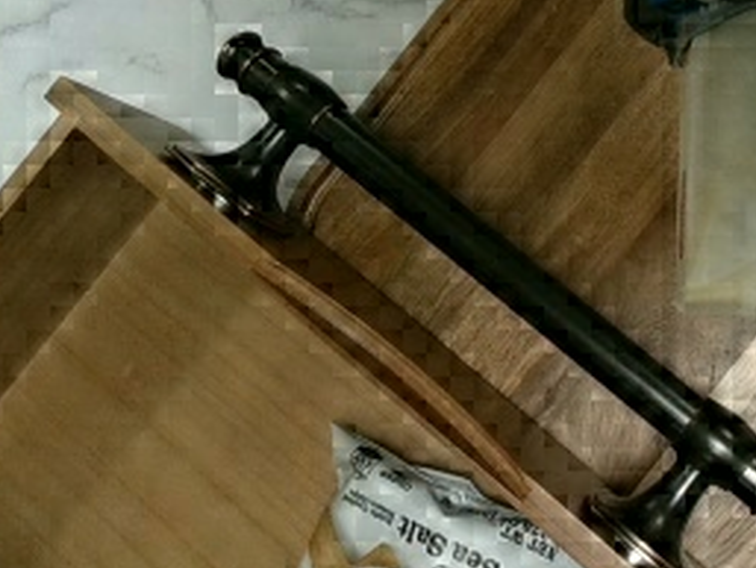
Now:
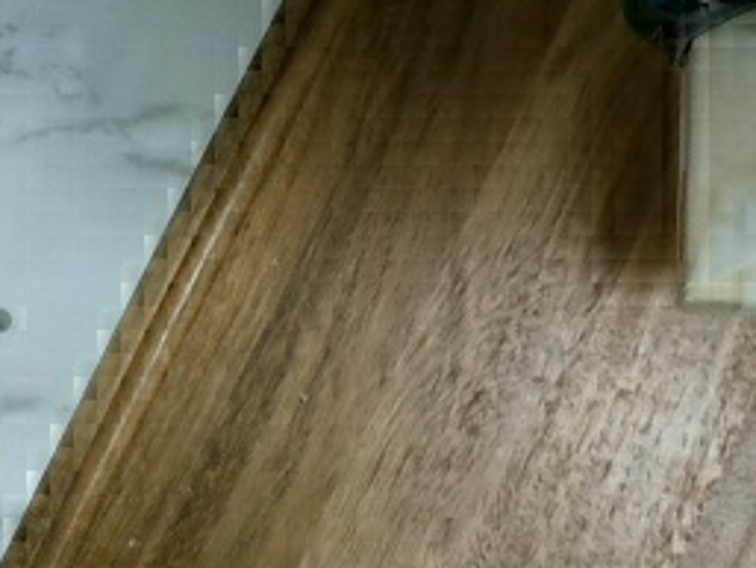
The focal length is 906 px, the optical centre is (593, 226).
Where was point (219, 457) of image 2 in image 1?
[507, 31]
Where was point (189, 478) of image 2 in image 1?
[492, 37]
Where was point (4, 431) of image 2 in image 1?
[407, 9]
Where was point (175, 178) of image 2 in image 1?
out of view
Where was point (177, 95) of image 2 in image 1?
out of view
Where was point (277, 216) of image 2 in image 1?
out of view
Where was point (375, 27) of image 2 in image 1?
out of view
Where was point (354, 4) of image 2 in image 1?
out of view
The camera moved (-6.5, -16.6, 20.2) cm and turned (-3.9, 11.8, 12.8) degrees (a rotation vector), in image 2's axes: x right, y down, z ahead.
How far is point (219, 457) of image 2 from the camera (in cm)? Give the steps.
Match in image 1: (507, 31)
Lens distortion: small
With the camera's turn undone = (507, 31) rotated by (3.9, -11.8, -12.8) degrees = (259, 2)
Disparity in y = 2 - 457 = -455 px
Pixels from centre = 2 - 226 = -224 px
Depth = (focal length · move down - pixels from centre · move ahead) / disparity = (906 · (-16.6) - (-224) · 20.2) / (-455) = (-15039.6 - (-4524.8)) / (-455) = -10514.8 / (-455) = 23.1 cm
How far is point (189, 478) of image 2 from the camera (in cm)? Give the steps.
Match in image 1: (492, 37)
Lens distortion: small
With the camera's turn undone = (492, 37) rotated by (3.9, -11.8, -12.8) degrees = (244, 11)
Disparity in y = 11 - 478 = -467 px
Pixels from centre = 11 - 226 = -215 px
Depth = (focal length · move down - pixels from centre · move ahead) / disparity = (906 · (-16.6) - (-215) · 20.2) / (-467) = (-15039.6 - (-4343)) / (-467) = -10696.6 / (-467) = 22.9 cm
